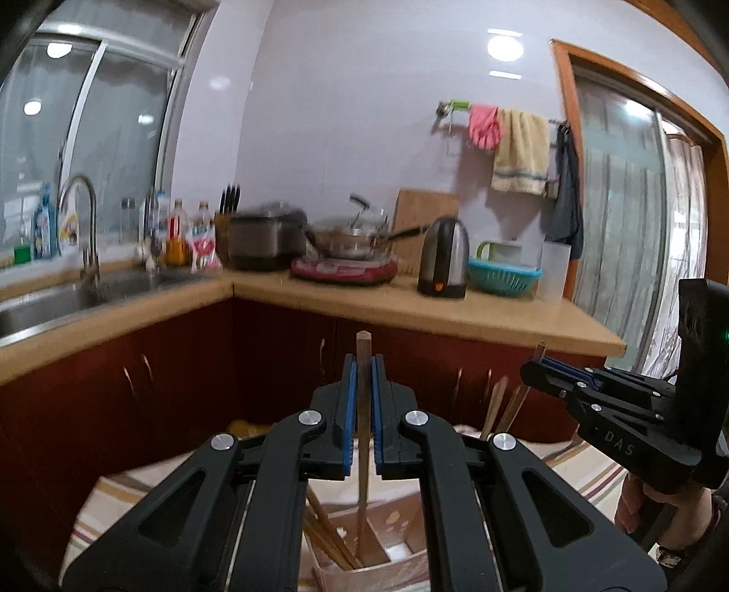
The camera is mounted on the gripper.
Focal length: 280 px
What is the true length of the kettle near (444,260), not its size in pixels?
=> 222 millimetres
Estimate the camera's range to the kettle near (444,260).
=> 739 millimetres
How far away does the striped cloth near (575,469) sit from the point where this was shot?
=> 341 millimetres
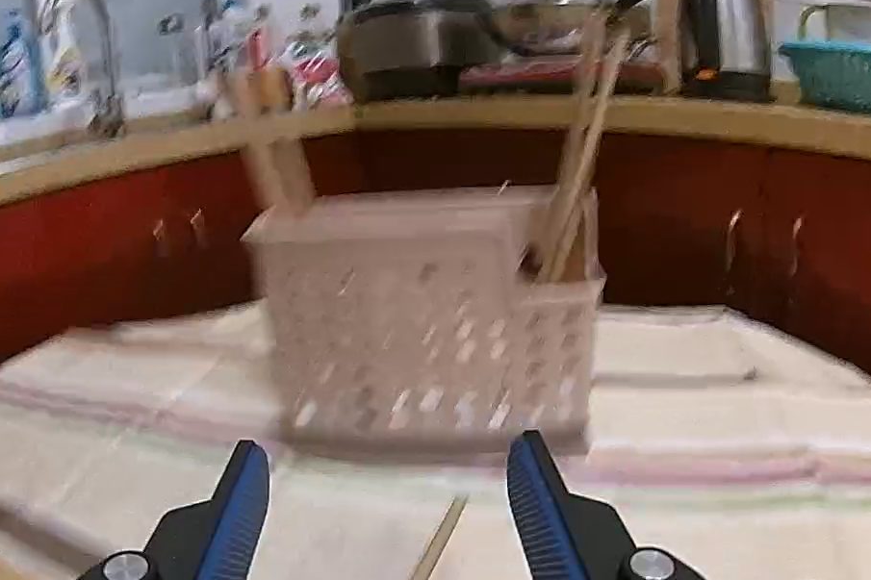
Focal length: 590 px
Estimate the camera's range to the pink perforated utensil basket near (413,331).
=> 310 millimetres
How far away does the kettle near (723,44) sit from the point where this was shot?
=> 670 millimetres
